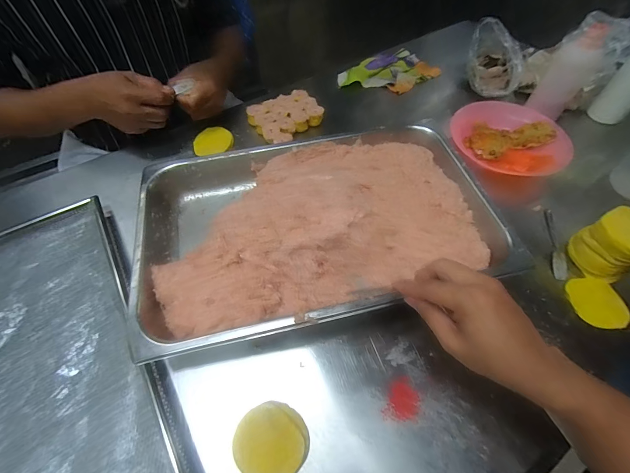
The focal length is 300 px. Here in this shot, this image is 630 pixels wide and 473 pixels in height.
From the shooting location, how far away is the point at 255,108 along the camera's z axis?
644 mm

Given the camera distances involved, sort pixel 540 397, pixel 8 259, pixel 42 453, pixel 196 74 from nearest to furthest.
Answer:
pixel 540 397 < pixel 42 453 < pixel 8 259 < pixel 196 74

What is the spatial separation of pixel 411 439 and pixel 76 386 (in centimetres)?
41.2

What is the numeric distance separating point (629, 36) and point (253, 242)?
81.8 centimetres

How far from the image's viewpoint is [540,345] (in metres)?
0.25

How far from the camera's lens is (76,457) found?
0.33 meters

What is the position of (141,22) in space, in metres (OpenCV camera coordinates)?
(-0.309, -0.380, 0.530)

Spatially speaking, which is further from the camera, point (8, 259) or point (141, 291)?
point (8, 259)

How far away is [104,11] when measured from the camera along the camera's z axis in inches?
19.26

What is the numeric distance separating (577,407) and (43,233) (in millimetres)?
715

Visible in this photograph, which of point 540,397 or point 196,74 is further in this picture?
point 196,74

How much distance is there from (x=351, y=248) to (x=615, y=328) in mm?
383

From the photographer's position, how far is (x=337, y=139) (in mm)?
536

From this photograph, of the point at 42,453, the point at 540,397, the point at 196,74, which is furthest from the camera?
the point at 196,74

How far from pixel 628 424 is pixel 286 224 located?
39.1cm

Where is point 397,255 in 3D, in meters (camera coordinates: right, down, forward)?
(0.121, 0.029, 0.436)

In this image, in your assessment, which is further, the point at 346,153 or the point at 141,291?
the point at 346,153

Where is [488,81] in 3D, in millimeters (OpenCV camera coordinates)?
(390, -347, 668)

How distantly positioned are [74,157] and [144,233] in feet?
1.51

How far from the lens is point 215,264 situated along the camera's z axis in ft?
1.33

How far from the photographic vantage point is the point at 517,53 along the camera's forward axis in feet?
2.09

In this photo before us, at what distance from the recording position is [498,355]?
249mm

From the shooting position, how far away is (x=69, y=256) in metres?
0.47
